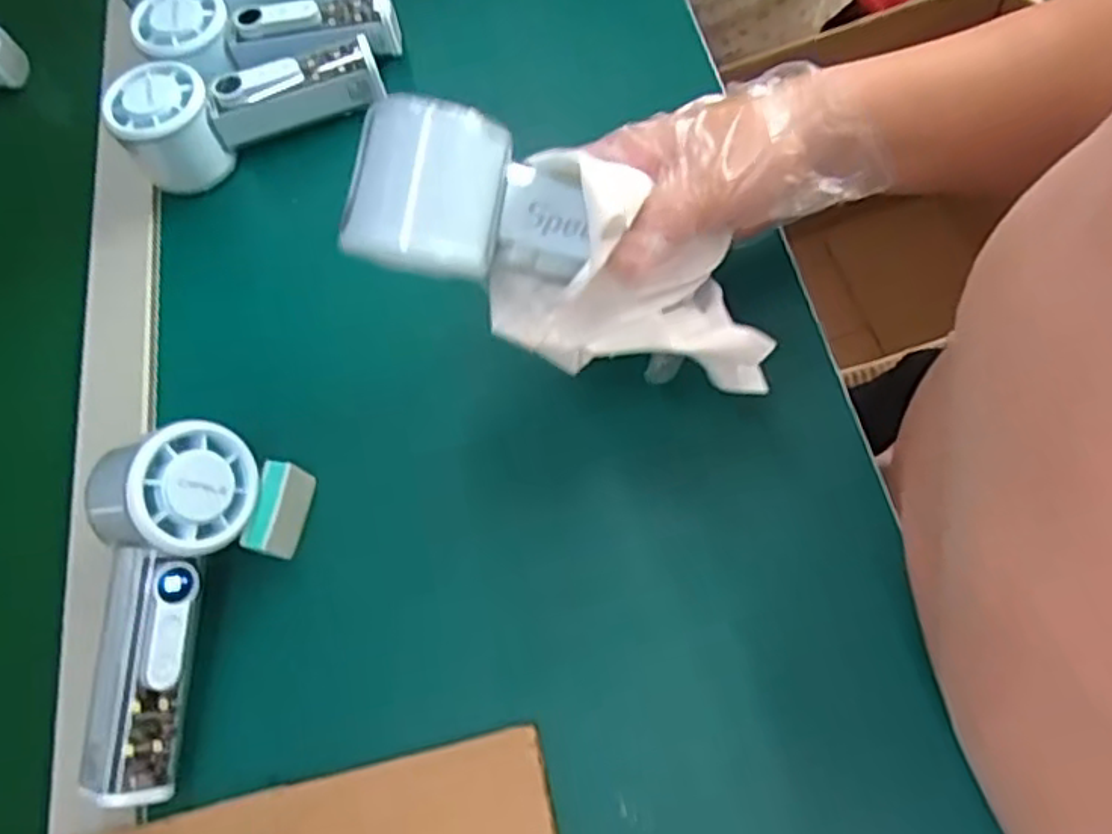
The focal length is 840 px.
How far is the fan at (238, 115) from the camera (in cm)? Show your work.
Edges: (101, 124), (385, 91)
Physical span ~ 17.3 cm
Span in the image = sqrt((385 - 101)**2 + (124 - 91)**2) = 286 px
Depth = focal length * physical span / span in the image = 840 * 17.3 / 286 = 50.8 cm
